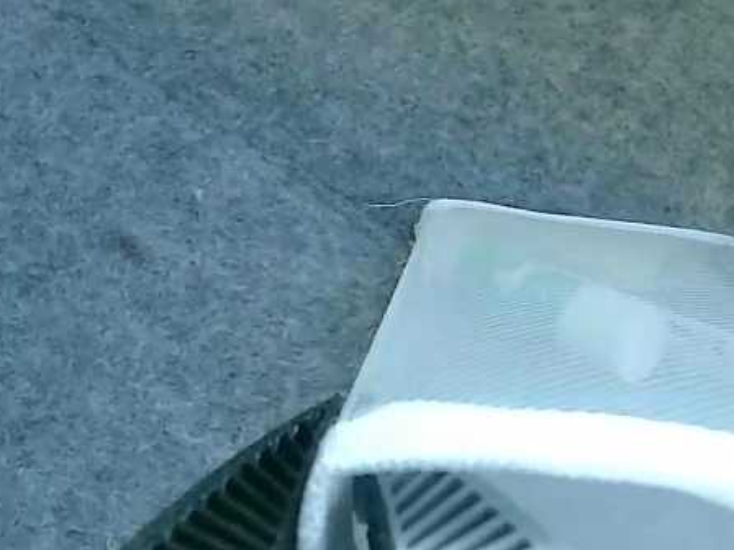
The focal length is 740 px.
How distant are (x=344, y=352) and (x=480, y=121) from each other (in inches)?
4.24

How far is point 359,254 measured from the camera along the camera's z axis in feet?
0.902

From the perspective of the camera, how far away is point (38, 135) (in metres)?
0.274

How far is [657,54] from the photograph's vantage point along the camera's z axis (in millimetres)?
310

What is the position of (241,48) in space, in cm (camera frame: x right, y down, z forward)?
(-4.9, -8.8, 29.2)

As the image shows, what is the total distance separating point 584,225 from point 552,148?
34mm

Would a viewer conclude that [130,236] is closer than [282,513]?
No

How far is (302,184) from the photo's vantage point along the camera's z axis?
28.0 cm

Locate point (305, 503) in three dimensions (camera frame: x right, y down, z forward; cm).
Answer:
(-0.9, 3.2, 10.3)

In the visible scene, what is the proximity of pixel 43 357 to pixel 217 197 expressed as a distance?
0.271ft

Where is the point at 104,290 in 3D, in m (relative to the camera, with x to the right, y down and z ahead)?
(-0.093, 0.006, 0.262)

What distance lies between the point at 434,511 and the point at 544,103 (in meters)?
0.234

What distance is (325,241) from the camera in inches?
10.81

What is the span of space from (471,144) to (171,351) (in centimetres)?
13.9

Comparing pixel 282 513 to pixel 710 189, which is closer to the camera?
pixel 282 513

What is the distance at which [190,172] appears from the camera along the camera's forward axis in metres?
0.276

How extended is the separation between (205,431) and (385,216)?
102 millimetres

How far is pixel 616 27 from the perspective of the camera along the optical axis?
1.022 feet

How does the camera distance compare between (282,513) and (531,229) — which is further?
(531,229)

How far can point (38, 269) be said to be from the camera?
10.29 inches

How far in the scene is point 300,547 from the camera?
3.94 inches
